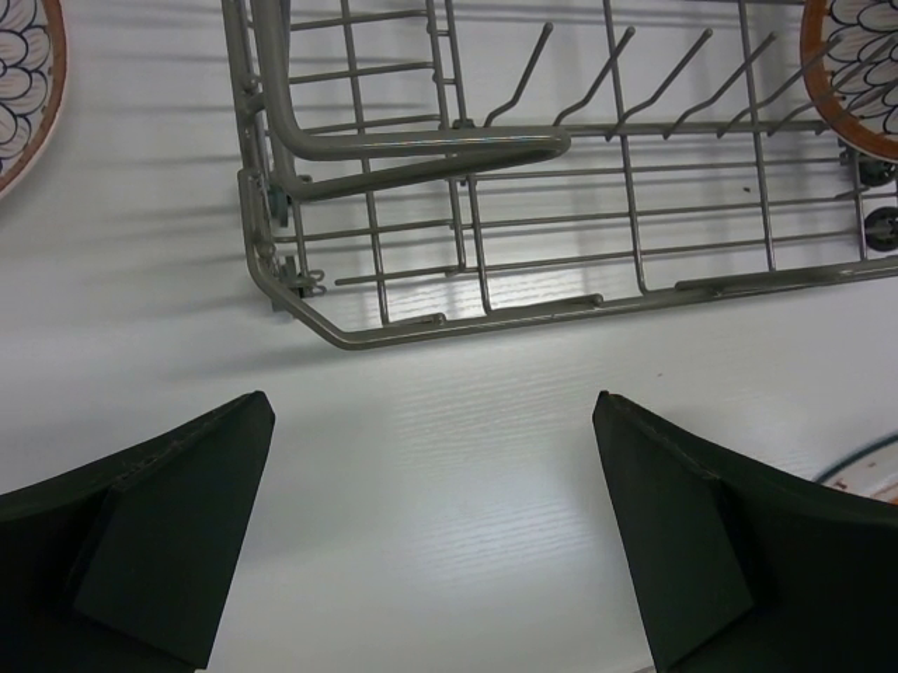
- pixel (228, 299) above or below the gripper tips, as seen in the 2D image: Above
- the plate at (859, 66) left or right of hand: Right
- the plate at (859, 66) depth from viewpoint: 37.9 cm
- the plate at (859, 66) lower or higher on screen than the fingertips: Higher
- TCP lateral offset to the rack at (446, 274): Right by 0.3 cm
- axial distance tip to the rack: 17.1 cm
